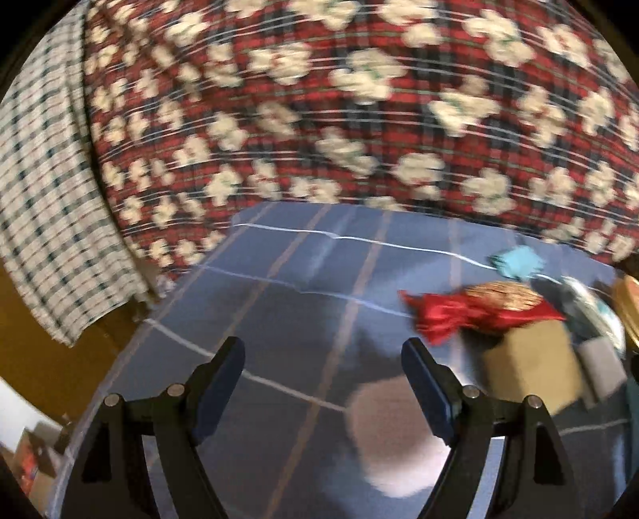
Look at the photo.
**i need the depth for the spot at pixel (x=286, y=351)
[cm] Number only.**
17.7

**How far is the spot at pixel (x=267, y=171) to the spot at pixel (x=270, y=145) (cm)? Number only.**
4.8

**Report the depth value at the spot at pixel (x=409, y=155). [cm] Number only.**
25.6

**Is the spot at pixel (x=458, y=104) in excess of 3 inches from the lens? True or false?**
True

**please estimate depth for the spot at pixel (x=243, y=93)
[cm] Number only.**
25.1

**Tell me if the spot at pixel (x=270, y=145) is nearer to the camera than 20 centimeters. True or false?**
False

